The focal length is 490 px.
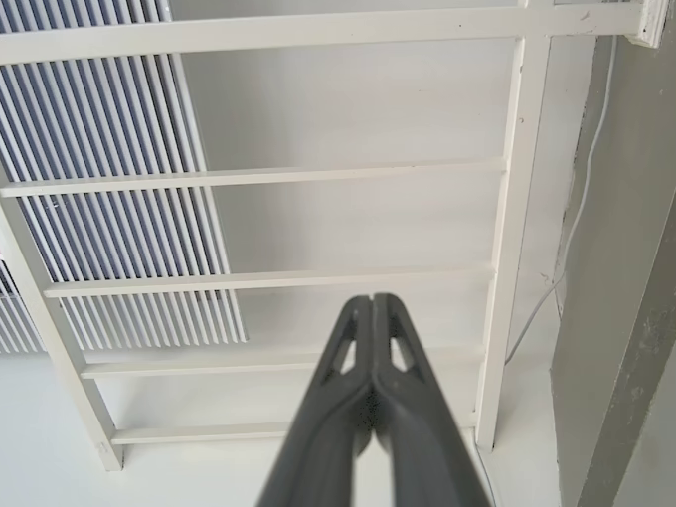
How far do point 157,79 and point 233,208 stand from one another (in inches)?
14.13

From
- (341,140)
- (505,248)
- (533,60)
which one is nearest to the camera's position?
(533,60)

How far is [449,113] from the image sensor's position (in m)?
0.962

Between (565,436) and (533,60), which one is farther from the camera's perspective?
(565,436)

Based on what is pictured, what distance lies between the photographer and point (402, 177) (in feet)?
3.371

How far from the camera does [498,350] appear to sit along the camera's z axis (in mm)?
924

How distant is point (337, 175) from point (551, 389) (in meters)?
0.734

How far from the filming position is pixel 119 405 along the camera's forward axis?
110.4 cm

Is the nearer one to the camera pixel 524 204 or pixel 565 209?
pixel 524 204

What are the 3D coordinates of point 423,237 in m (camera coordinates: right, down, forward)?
(0.195, -0.035, 1.093)

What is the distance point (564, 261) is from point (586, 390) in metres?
0.259

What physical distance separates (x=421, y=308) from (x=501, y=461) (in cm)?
38.3

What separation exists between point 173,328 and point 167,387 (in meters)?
0.189

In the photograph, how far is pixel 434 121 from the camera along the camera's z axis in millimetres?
971

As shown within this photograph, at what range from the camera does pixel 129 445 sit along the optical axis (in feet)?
3.669

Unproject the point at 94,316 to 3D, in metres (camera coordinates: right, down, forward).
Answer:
(-0.493, 0.130, 0.999)

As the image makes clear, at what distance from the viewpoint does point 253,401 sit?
1.098m

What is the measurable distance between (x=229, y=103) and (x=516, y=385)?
0.869 m

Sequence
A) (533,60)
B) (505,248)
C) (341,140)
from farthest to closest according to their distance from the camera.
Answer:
1. (341,140)
2. (505,248)
3. (533,60)

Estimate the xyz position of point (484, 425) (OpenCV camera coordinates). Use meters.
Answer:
(0.317, 0.374, 1.026)

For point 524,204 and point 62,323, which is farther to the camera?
point 62,323

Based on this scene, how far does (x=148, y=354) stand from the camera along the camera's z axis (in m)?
1.070

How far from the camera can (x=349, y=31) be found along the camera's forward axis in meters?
0.664
